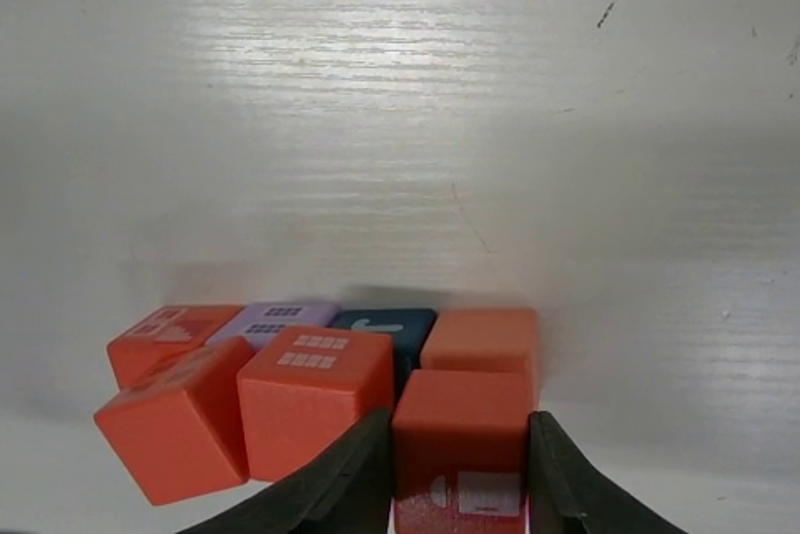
Question: Does nudging the red wood block at (461,421) on its left side, as the camera sees it, move it closer or farther, relative to the orange block at (173,428)?
Options: farther | closer
Answer: farther

Question: Would taping a card over the right half of the image leave the orange block at (173,428) mostly uncovered?
Options: yes | no
Answer: yes

Question: If a crop mistakenly cut the purple block at (261,320) out of the photo, which half was removed, left or right?
Options: right | left
Answer: left

Question: Which way should I slide the crop box to centre the purple block at (261,320), right or left?
Options: left | right
Answer: left

